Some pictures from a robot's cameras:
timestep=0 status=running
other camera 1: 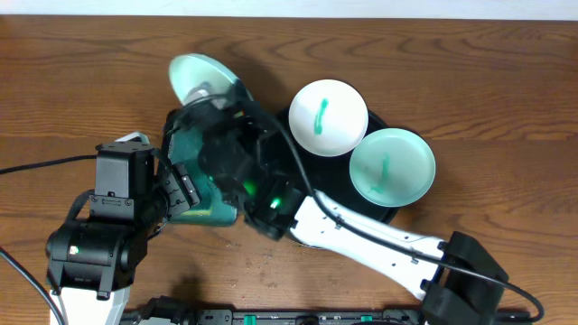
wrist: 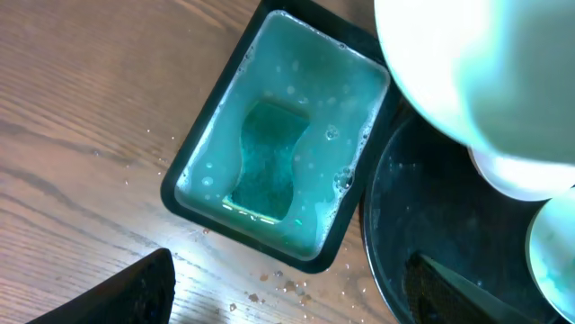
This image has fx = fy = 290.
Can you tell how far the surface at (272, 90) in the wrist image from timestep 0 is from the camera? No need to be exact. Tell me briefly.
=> About 0.34 m.
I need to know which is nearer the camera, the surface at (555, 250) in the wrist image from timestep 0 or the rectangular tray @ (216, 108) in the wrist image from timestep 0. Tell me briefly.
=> The rectangular tray @ (216, 108) in the wrist image from timestep 0.
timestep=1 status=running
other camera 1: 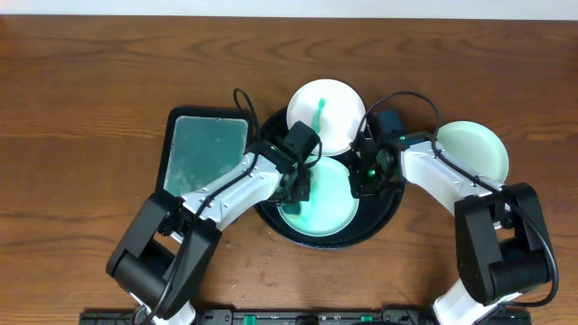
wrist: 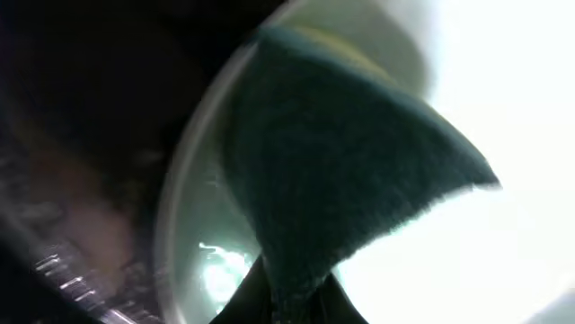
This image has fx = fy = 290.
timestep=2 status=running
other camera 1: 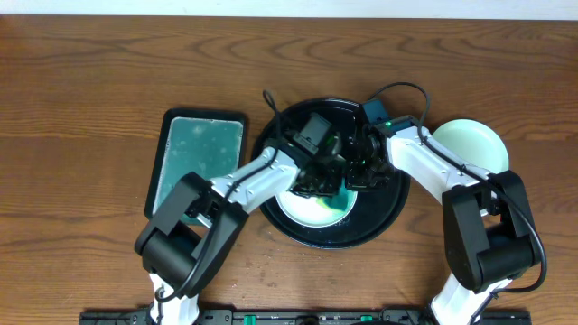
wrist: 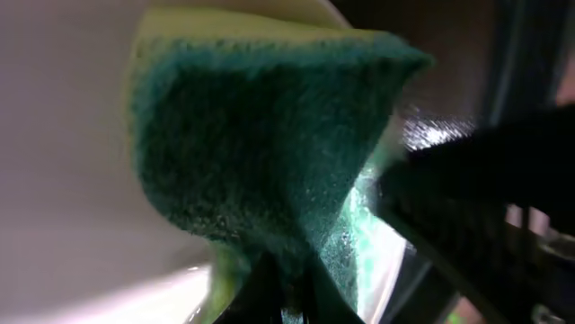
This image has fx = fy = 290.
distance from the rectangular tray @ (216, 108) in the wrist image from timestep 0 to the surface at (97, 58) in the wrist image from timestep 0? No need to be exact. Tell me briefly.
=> approx 0.14 m
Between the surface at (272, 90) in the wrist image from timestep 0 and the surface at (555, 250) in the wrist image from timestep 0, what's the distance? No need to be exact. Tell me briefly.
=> Around 0.43 m, point to point.
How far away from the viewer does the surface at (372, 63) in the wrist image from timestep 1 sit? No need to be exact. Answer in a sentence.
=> The depth is 0.09 m.
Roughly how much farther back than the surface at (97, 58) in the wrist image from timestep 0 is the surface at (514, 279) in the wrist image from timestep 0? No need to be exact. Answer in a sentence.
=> The surface at (514, 279) in the wrist image from timestep 0 is 0.06 m farther back.
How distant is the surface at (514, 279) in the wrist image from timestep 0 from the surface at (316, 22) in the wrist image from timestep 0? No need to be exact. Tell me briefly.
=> About 0.41 m.
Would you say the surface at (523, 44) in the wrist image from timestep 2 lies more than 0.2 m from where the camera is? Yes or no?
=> no
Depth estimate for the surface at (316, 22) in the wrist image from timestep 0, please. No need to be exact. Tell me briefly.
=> 0.35 m.
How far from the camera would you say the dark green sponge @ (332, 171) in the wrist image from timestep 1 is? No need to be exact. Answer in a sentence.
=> I'd say 0.08 m.
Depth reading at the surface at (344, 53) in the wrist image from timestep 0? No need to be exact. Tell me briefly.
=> 0.36 m or so.
